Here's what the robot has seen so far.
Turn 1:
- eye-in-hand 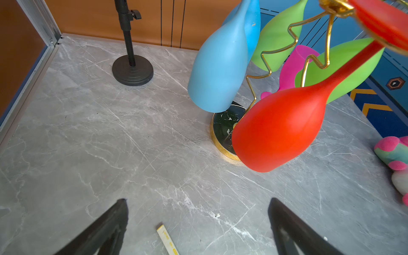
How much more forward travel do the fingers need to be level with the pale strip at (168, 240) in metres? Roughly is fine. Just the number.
0.07

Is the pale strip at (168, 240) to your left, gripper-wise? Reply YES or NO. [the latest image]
YES

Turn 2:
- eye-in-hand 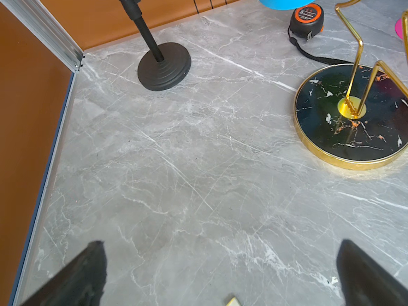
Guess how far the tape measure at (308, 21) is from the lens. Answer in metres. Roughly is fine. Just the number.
0.41

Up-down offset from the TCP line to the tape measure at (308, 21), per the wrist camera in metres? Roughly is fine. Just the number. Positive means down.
-0.04

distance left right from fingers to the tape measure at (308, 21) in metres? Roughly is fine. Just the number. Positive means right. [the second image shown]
0.15

